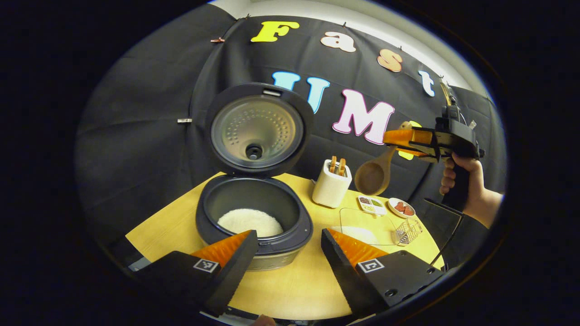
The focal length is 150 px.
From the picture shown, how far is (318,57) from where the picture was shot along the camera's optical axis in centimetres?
62.6

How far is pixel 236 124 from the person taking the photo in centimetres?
28.0

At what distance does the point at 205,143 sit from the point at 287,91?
212 mm

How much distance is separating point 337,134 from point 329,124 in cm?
7.9

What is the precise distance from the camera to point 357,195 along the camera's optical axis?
725 mm

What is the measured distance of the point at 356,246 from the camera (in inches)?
3.69

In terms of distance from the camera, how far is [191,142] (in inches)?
29.72

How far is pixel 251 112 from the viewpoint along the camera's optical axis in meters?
0.27

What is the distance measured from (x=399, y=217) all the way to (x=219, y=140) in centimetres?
87.3

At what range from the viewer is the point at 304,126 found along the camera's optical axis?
0.30 meters

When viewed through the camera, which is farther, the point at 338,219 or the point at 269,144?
the point at 338,219

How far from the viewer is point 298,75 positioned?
26.95 inches

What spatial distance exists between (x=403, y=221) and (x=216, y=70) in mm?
1495

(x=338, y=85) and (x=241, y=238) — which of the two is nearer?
(x=241, y=238)

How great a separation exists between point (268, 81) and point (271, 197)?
0.74 metres

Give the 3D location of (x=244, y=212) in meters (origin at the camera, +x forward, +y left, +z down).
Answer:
(0.359, 0.123, 0.142)

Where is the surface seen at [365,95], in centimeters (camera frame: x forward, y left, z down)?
(67.4, -44.5, -46.8)

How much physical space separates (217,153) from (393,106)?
0.97 metres

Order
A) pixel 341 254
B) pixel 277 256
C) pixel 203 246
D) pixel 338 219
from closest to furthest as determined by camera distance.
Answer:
pixel 341 254, pixel 277 256, pixel 203 246, pixel 338 219

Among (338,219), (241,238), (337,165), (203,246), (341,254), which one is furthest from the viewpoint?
(337,165)

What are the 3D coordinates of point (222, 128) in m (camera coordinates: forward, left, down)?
(0.272, 0.142, -0.088)

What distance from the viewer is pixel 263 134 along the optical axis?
31.6cm

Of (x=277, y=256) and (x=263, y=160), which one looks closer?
(x=277, y=256)
